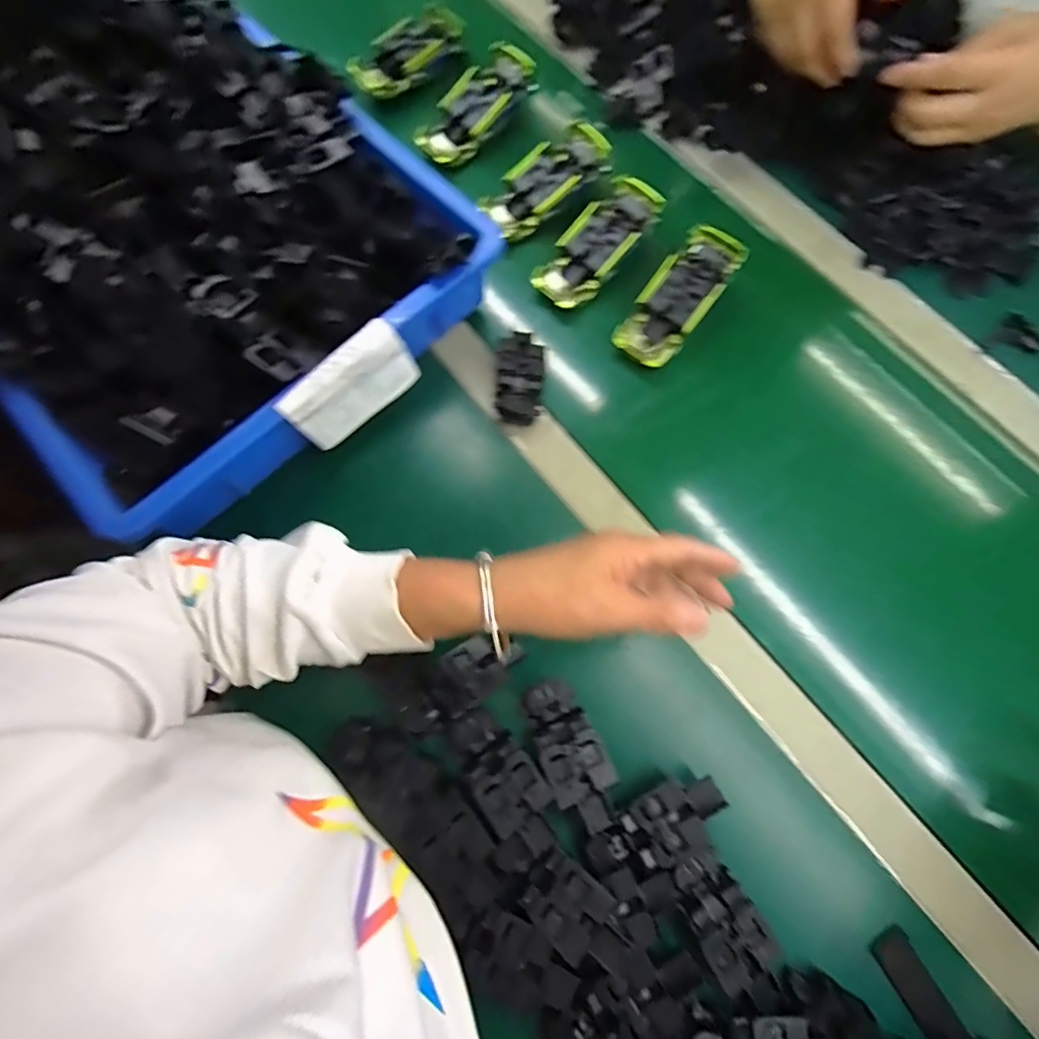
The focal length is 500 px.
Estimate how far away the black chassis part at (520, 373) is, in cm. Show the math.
Endpoints: (520, 331), (519, 426)
True size ≈ 8.4 cm
Apparent size = sqrt((520 - 519)^2 + (426 - 331)^2) = 95 px
Distance from the camera = focal length * true size / apparent size = 500 * 8.4 / 95 = 44.2 cm
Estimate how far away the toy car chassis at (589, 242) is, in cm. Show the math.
Endpoints: (645, 183), (550, 302)
True size ≈ 14.4 cm
Apparent size = sqrt((645 - 550)^2 + (302 - 183)^2) = 152 px
Distance from the camera = focal length * true size / apparent size = 500 * 14.4 / 152 = 47.4 cm
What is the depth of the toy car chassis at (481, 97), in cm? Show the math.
Endpoints: (524, 52), (432, 162)
True size ≈ 15.0 cm
Apparent size = sqrt((524 - 432)^2 + (162 - 52)^2) = 143 px
Distance from the camera = focal length * true size / apparent size = 500 * 15.0 / 143 = 52.4 cm
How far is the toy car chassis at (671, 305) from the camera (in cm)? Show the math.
Endpoints: (726, 232), (631, 359)
True size ≈ 14.4 cm
Apparent size = sqrt((726 - 631)^2 + (359 - 232)^2) = 159 px
Distance from the camera = focal length * true size / apparent size = 500 * 14.4 / 159 = 45.3 cm
